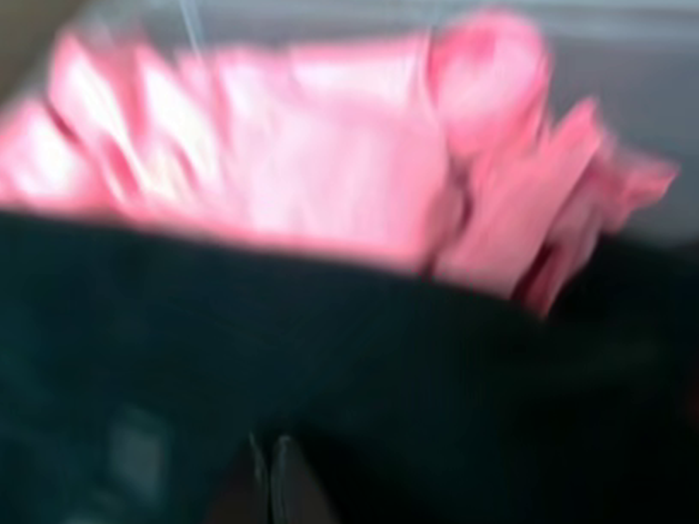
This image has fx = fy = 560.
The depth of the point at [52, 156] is 16 centimetres.
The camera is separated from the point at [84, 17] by 44 centimetres.
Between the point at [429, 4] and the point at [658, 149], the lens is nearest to the point at [658, 149].
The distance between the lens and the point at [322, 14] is 42 centimetres.
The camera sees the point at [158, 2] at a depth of 45 centimetres.
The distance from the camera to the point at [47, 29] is 44 centimetres.
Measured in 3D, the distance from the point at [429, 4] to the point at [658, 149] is 19 centimetres.
